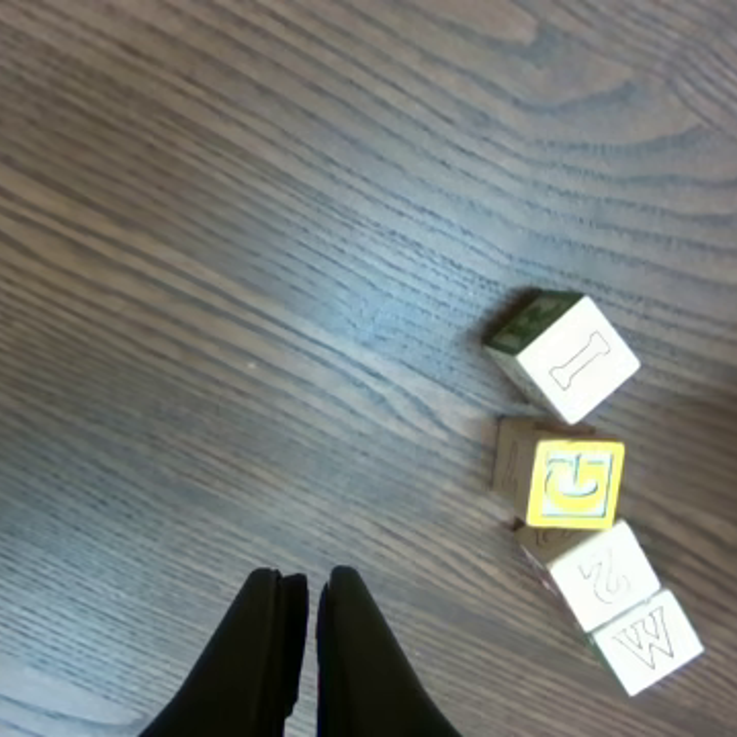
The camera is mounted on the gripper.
Operator: If an object sitting exactly at the photo's centre swapped places with the yellow-faced cube near (559,463), which way would the yellow-faced cube near (559,463) move, left or right?
Robot: left
Operator: If only the left half of the picture were blacked out, would the yellow-faced cube near (559,463) be mostly blacked out too?
Robot: no
